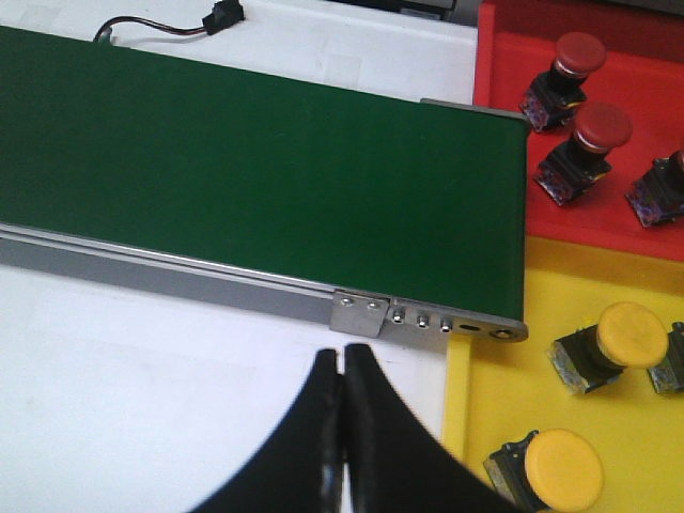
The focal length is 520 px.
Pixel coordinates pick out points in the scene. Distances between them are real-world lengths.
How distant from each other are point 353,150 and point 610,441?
9.83 inches

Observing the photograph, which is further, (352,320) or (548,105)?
(548,105)

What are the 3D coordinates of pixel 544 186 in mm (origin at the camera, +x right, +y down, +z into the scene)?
(158, -47, 418)

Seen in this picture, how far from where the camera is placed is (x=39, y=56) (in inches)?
14.58

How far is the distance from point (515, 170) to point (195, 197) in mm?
208

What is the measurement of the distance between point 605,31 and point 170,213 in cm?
41.7

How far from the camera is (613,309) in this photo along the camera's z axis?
29.8cm

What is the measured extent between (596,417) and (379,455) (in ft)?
1.057

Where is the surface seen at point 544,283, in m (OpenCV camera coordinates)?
(0.146, 0.028, 0.384)

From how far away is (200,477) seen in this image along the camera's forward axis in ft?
1.046

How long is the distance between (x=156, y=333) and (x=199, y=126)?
5.63 inches

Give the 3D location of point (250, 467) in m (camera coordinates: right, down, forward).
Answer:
(-0.013, 0.030, 0.072)

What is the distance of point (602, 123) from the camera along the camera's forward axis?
0.358 m

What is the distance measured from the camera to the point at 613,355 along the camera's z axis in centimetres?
28.8

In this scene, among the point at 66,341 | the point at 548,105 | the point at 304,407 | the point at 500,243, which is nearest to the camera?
the point at 304,407

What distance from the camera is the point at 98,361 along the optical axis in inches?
13.65

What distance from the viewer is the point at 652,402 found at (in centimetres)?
34.9

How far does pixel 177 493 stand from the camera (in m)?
0.314

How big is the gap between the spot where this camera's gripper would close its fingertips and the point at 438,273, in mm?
202

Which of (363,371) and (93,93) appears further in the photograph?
(93,93)

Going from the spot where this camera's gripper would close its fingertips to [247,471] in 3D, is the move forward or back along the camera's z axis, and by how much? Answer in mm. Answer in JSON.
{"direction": "back", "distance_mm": 46}

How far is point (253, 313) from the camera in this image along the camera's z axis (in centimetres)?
36.8

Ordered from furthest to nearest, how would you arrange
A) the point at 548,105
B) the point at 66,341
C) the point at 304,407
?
the point at 548,105, the point at 66,341, the point at 304,407

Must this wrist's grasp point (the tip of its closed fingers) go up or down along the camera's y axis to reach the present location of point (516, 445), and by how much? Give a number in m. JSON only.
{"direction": "down", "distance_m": 0.080}

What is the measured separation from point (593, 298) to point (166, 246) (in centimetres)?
29.6

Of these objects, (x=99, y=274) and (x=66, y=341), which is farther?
(x=99, y=274)

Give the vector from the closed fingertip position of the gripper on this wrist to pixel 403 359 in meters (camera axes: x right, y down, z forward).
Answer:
(0.039, 0.046, 0.241)
